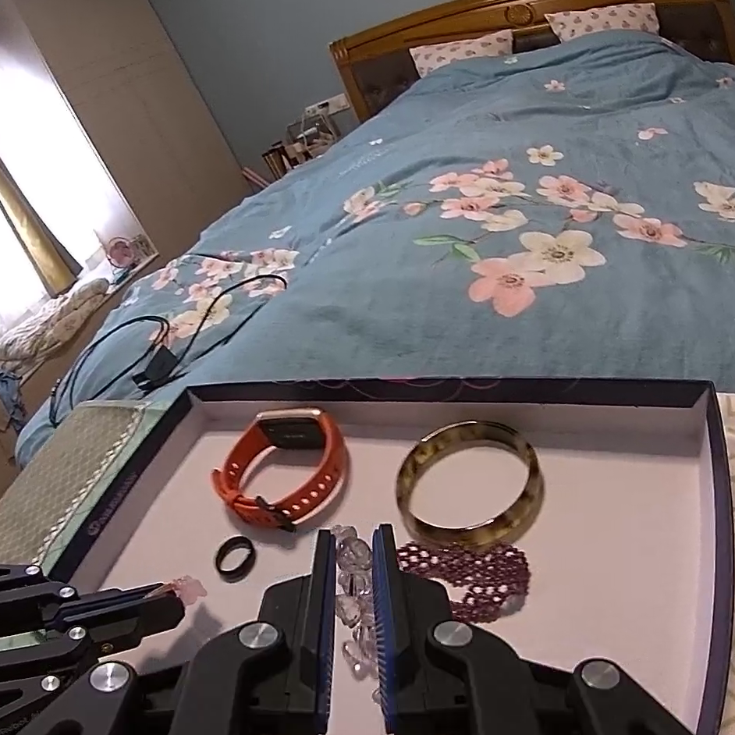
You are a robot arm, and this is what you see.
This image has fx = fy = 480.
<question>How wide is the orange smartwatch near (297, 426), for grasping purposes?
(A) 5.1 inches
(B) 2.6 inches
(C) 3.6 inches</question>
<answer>B</answer>
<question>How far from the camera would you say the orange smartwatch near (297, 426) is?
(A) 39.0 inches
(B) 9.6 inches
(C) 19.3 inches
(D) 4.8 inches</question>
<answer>B</answer>
